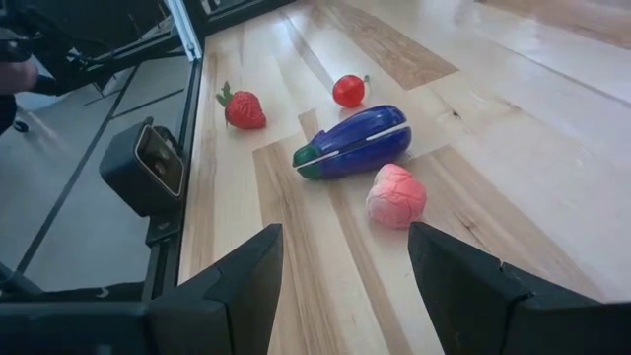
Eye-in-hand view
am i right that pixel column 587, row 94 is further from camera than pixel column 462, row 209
yes
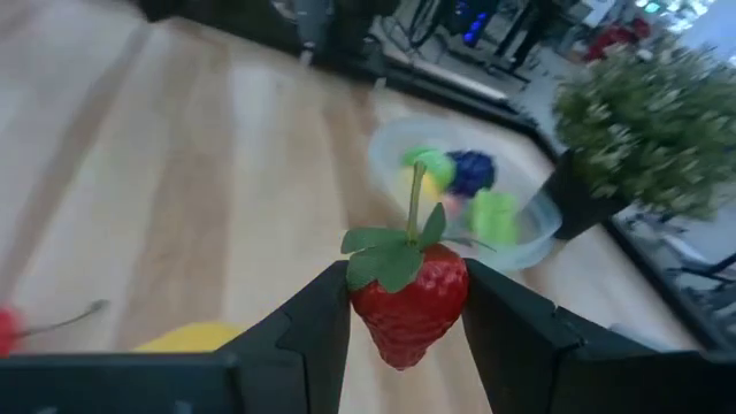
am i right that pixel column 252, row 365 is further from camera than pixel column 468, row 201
no
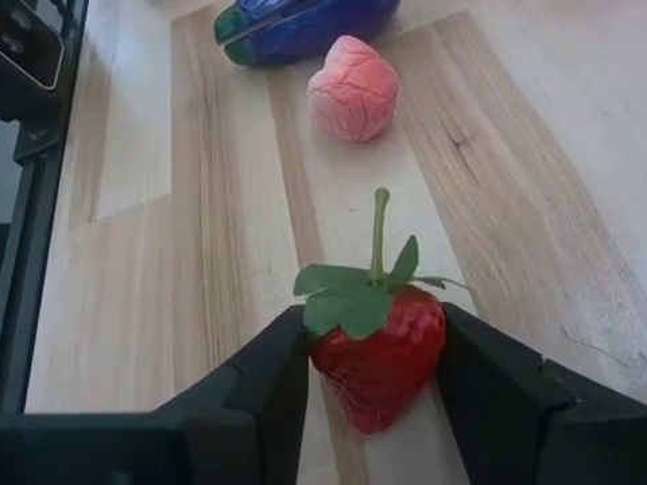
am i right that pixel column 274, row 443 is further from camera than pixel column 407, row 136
no
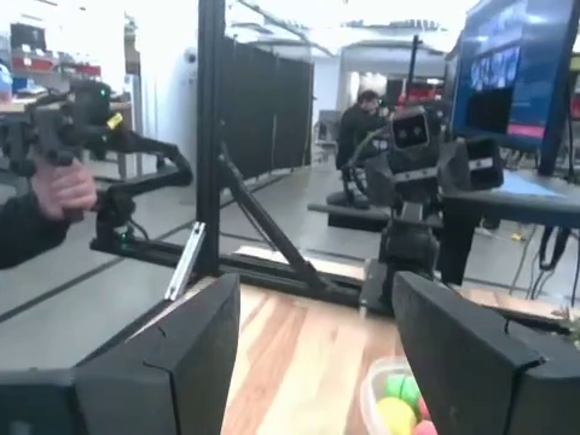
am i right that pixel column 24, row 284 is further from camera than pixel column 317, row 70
no
